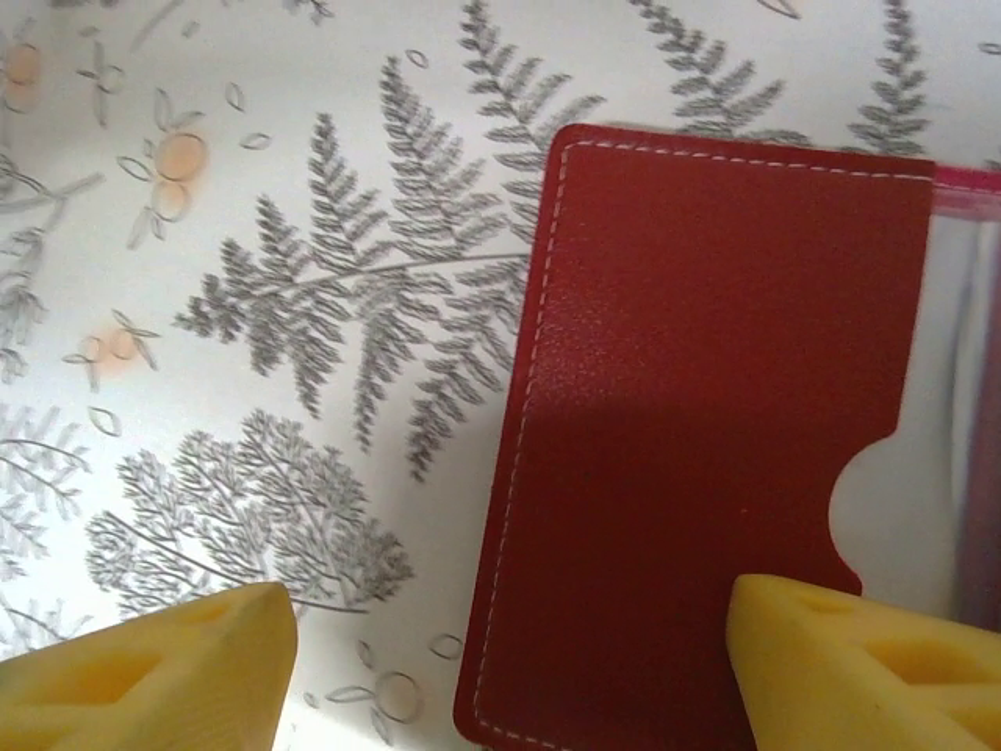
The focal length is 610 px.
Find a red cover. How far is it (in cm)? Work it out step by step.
Pixel: (721, 305)
Endpoints: (506, 420), (835, 477)
Apparent span = sqrt((835 - 506)^2 + (477 - 420)^2) = 334 px
Real span: about 5.4 cm
Depth = focal length * real span / apparent span = 610 * 5.4 / 334 = 9.9 cm
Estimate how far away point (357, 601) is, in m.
0.115
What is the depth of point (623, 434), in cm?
10.3
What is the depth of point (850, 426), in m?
0.094
